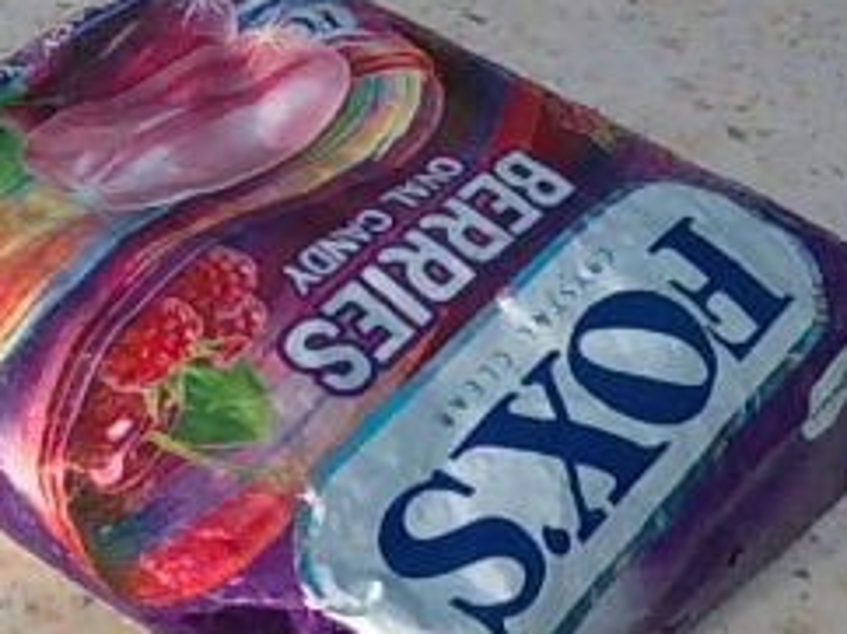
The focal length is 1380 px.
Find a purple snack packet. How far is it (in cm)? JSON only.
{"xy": [379, 369], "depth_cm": 16.8}
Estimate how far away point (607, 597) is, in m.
0.158
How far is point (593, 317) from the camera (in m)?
0.179
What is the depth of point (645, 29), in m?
0.284
